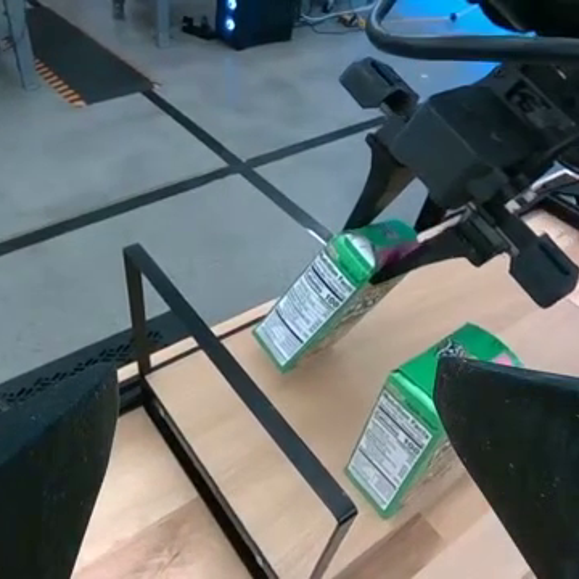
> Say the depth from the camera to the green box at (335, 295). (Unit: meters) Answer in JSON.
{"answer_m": 0.355}
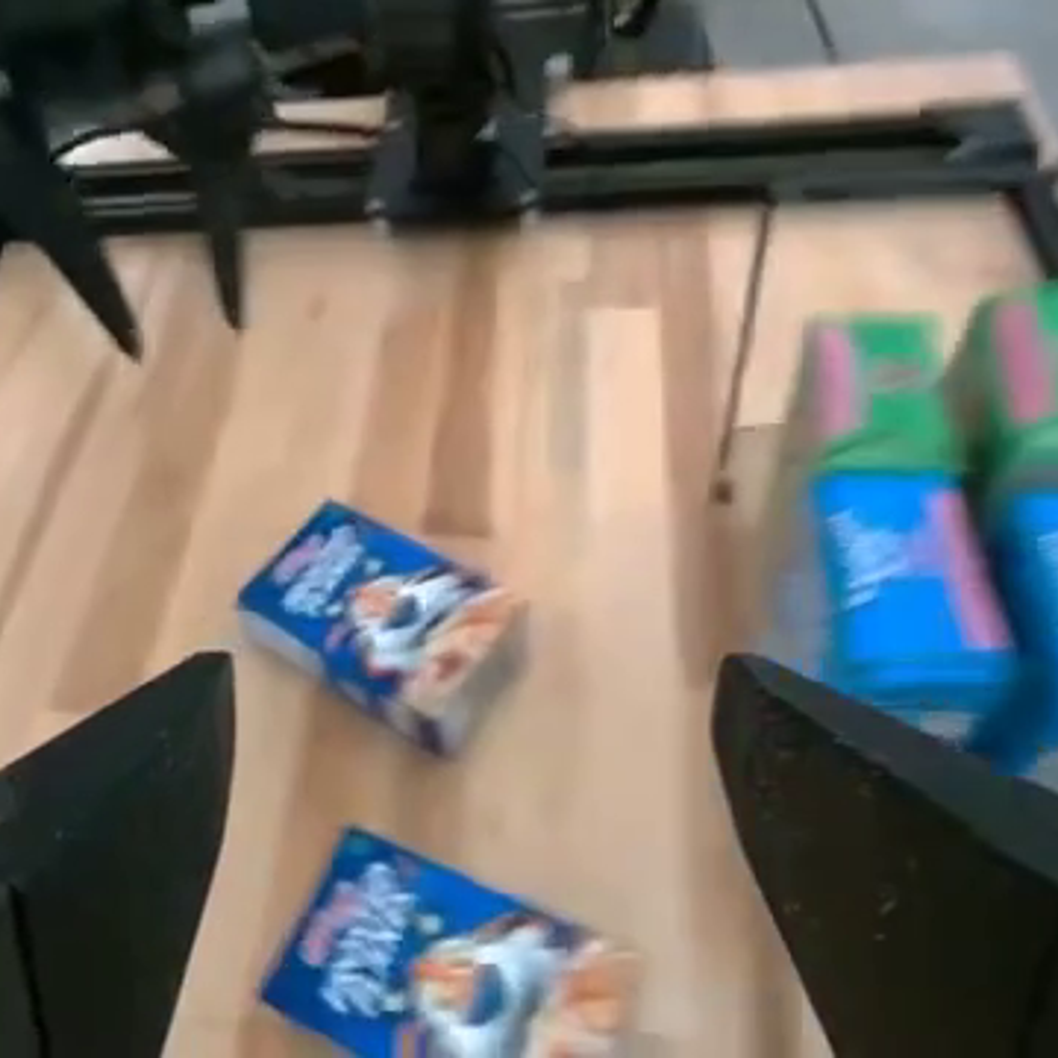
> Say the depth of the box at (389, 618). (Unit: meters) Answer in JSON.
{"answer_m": 0.433}
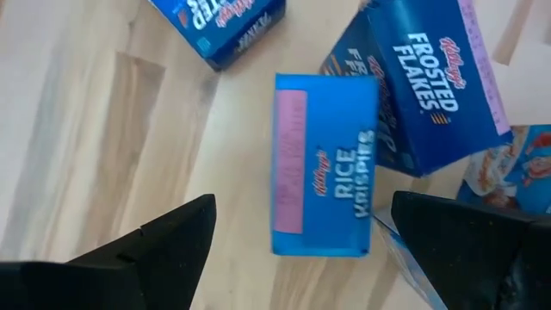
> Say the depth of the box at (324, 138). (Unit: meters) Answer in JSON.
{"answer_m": 0.099}
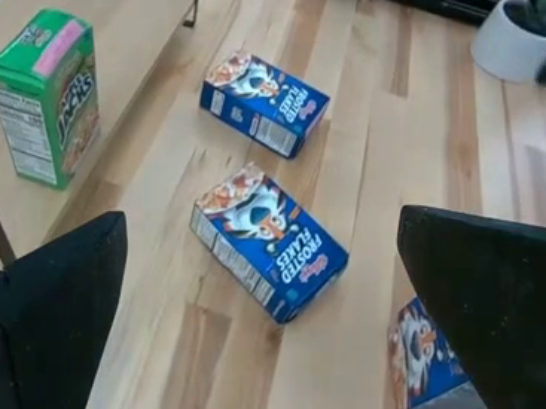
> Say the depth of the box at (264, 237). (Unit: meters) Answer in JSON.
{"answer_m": 0.404}
